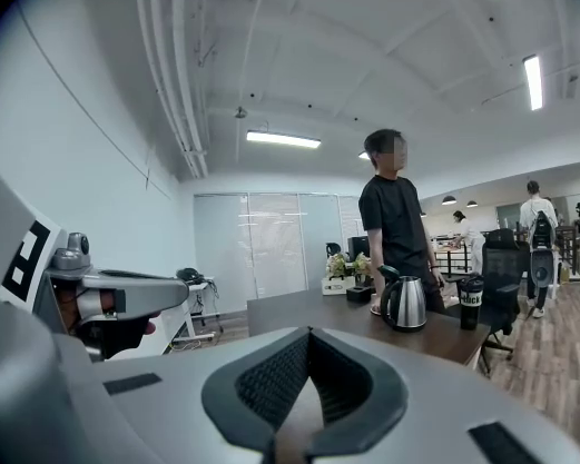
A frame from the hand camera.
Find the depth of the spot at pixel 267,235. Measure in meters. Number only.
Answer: 3.533
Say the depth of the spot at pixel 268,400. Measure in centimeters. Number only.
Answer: 6.3
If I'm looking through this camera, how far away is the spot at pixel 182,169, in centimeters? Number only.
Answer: 318.5
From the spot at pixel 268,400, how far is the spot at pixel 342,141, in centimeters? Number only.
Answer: 459.2
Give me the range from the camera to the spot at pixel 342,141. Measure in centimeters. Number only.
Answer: 380.9
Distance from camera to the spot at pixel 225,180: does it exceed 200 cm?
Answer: Yes.
